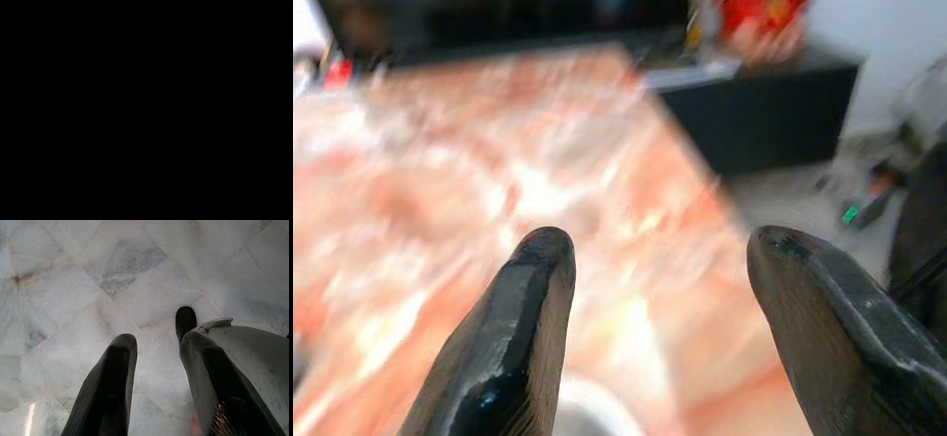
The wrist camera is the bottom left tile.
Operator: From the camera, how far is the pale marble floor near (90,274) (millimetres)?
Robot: 691
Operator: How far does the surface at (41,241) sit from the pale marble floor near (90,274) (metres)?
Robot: 0.241
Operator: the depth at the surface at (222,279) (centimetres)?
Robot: 62.5
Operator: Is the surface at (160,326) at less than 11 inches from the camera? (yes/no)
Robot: no
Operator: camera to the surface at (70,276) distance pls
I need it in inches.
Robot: 27.7
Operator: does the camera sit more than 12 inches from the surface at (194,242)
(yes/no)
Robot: yes
